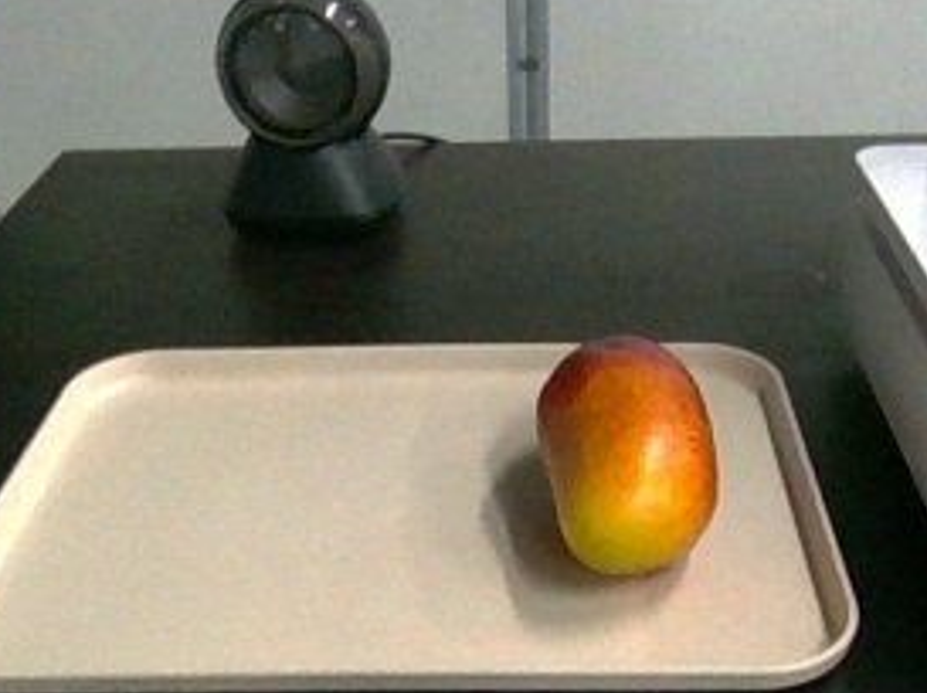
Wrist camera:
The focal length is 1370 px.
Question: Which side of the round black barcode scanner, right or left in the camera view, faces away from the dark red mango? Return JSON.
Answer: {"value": "left"}

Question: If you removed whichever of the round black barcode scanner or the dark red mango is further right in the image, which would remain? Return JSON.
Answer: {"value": "the round black barcode scanner"}

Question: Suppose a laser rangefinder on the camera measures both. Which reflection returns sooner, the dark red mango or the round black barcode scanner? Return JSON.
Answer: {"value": "the dark red mango"}

